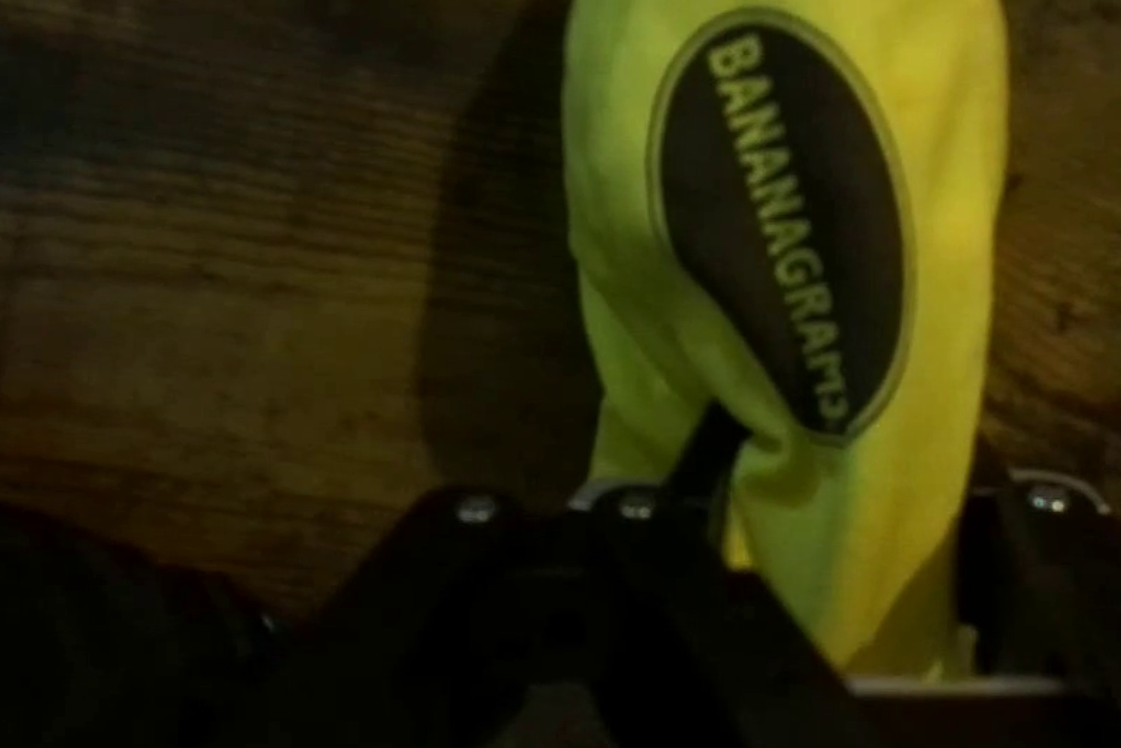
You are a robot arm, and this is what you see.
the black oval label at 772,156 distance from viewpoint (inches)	4.9
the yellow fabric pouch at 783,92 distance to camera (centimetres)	12.4
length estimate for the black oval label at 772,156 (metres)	0.045
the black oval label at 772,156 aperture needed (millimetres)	28
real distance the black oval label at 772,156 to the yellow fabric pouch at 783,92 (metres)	0.008
